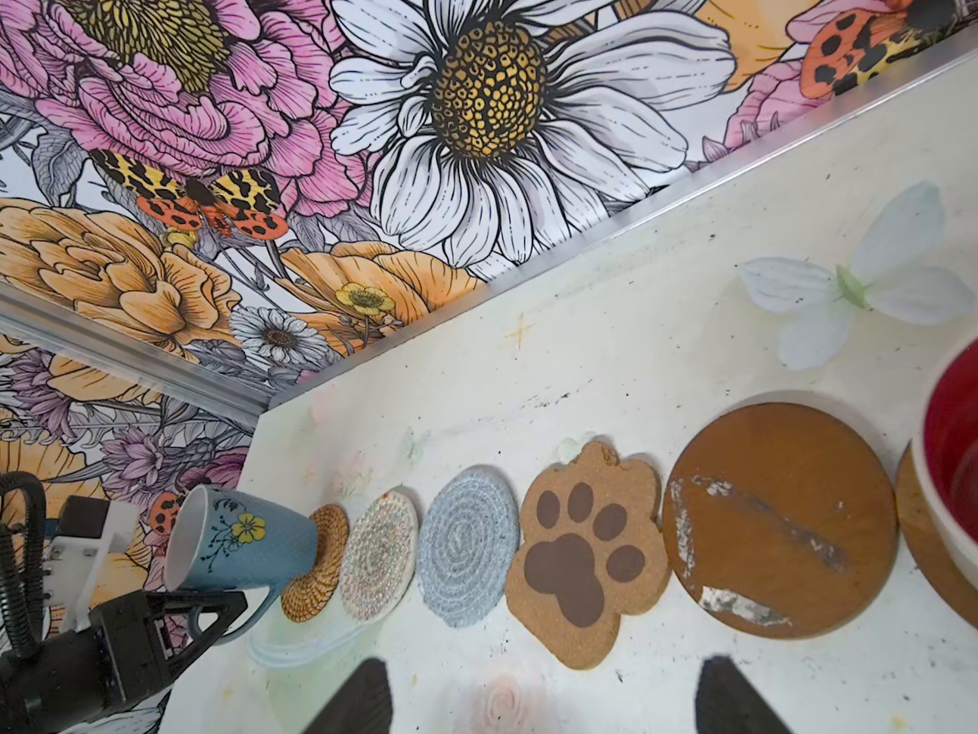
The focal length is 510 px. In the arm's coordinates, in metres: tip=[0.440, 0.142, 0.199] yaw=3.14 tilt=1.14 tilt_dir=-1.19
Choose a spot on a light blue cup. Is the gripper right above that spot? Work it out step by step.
Light blue cup: pixel (240, 543)
Going straight down, the gripper lands at: (809, 703)
Offset right in the image ≈ -0.396 m
Offset up in the image ≈ 0.116 m
Image right, in the arm's axes = (cos(yaw), sin(yaw)) = (cos(3.14), sin(3.14)) = (-1.000, 0.002)
Image up, in the arm's axes = (-sin(yaw), cos(yaw)) = (-0.002, -1.000)
Move = offset right * image right + offset up * image up = -0.396 * (-1.000, 0.002) + 0.116 * (-0.002, -1.000) = (0.396, -0.117) m
Target = tip + move = (0.440, 0.142) + (0.396, -0.117) = (0.836, 0.025) m
Length of the move = sqrt(0.396^2 + (-0.117)^2) = 0.413 m
Lined up (within 0.02 m)? 0.413 >= 0.02, so no
